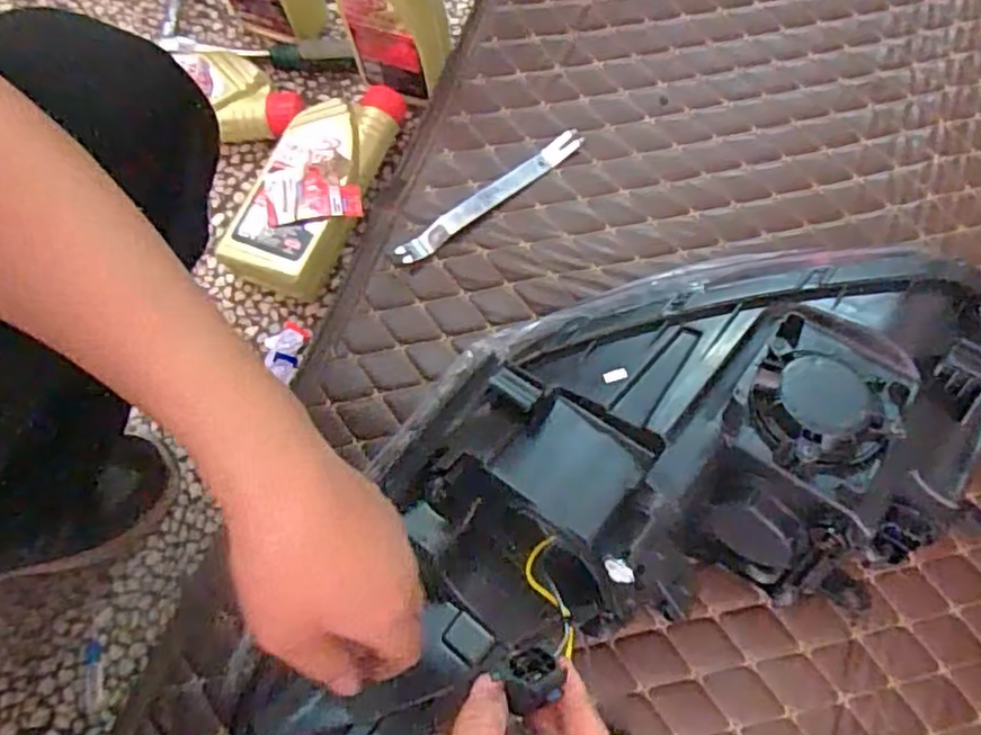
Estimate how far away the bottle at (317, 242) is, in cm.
74.6
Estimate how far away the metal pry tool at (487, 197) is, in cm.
76.3
